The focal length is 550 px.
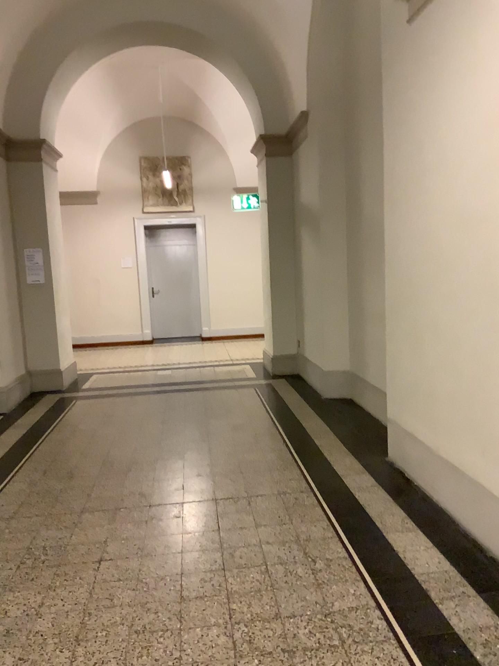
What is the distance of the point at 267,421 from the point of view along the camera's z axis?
4.89 metres

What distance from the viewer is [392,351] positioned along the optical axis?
3799 millimetres

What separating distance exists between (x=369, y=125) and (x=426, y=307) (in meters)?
2.19

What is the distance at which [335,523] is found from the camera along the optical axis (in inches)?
117

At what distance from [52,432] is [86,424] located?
301mm

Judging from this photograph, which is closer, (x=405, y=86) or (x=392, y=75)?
(x=405, y=86)

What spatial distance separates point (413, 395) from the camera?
11.7ft

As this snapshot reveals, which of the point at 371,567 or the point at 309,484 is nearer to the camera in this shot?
the point at 371,567

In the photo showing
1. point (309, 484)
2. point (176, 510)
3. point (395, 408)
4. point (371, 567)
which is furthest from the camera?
point (395, 408)

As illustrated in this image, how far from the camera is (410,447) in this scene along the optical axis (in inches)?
143

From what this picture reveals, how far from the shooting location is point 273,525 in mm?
2984

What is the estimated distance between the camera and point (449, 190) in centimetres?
287

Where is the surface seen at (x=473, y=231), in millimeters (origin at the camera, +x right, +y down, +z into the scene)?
(1065, -446, 2627)

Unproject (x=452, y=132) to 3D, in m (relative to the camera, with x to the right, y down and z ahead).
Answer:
(1.03, -0.97, 2.80)

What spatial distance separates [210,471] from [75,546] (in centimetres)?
116

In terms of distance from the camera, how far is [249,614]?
7.36 ft

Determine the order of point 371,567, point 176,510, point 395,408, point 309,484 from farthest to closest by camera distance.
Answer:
point 395,408 > point 309,484 > point 176,510 > point 371,567

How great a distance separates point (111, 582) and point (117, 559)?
7.8 inches

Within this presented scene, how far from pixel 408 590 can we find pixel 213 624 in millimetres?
829

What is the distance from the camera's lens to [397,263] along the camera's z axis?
367 centimetres

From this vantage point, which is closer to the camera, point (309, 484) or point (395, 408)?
point (309, 484)

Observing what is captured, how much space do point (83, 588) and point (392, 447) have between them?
87.5 inches

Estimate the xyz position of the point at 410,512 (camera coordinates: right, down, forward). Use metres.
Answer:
(0.89, 1.03, 3.05)
